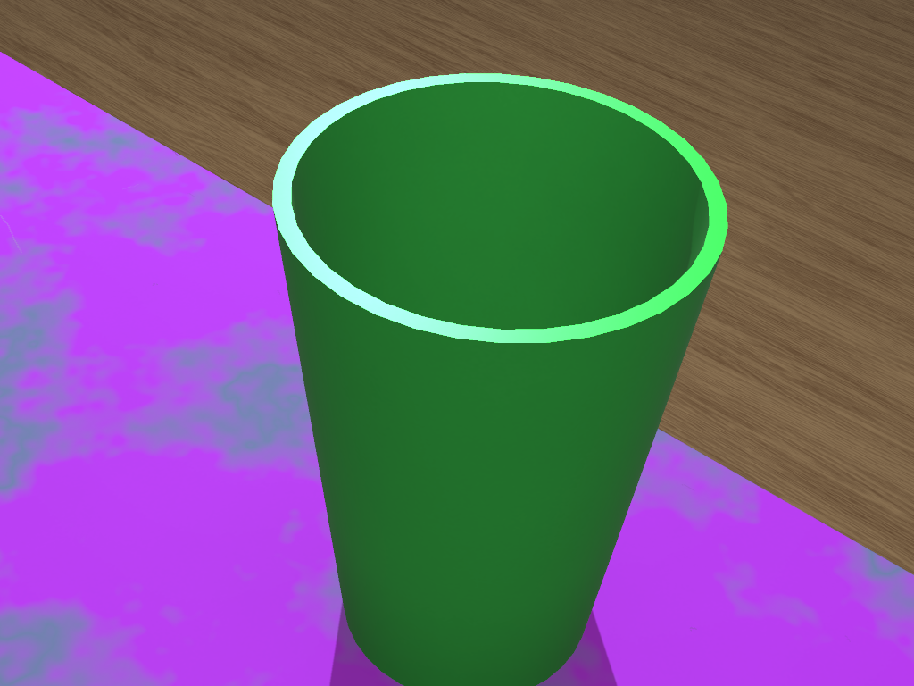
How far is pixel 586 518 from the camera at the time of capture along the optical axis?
24.5 cm

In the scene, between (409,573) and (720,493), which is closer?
(409,573)

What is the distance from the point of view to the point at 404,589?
0.26 meters

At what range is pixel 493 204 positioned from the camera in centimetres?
27.2

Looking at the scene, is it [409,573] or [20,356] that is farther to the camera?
[20,356]

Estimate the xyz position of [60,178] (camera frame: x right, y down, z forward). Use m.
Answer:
(-0.114, -0.047, 0.407)

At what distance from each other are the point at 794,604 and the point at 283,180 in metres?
0.15

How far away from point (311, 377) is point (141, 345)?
13.1cm

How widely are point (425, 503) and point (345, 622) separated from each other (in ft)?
0.23

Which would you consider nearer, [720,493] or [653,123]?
[653,123]

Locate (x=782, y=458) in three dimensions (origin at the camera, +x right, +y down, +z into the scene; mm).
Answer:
(328, 117, 1430)

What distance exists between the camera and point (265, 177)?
1.75 metres

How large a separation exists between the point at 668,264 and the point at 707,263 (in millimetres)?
30

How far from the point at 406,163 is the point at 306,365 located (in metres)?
0.05

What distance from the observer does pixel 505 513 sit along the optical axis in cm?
23.5

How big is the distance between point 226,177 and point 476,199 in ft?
4.96

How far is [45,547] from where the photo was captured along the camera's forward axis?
1.004ft

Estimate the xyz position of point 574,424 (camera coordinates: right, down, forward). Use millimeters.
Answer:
(18, 13, 221)

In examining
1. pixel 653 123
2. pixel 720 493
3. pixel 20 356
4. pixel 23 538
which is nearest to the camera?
pixel 653 123

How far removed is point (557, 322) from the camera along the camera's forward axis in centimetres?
28.3

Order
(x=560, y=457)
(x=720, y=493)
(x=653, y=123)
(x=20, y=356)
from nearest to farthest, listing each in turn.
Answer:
(x=560, y=457), (x=653, y=123), (x=720, y=493), (x=20, y=356)

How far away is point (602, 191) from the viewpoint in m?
0.26

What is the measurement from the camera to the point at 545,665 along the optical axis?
28.1cm
